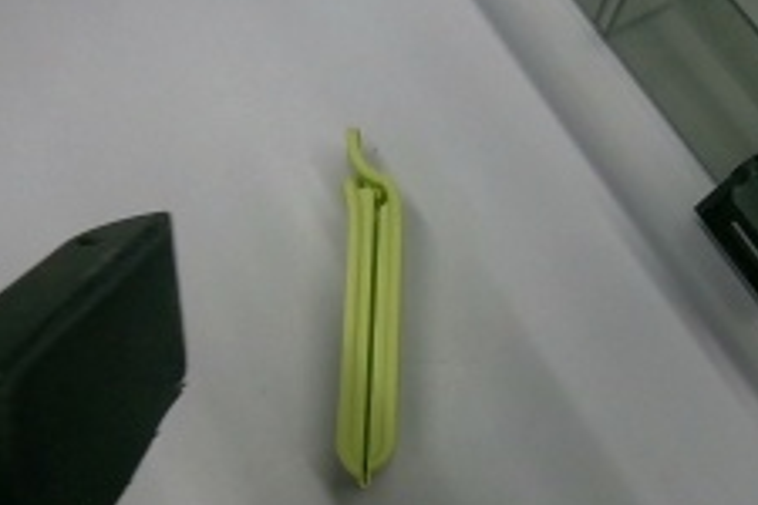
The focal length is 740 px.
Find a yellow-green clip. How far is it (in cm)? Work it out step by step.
Position in the image: (372, 318)
Endpoints: (365, 483), (377, 167)
Size in pixels = √((377 - 365)² + (483 - 167)²) = 316 px
Physical size ≈ 5.8 cm
Depth = focal length × physical size / size in pixels = 740 × 5.8 / 316 = 13.6 cm
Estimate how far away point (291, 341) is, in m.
0.143
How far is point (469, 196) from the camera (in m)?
0.156
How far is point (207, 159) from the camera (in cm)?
15.5
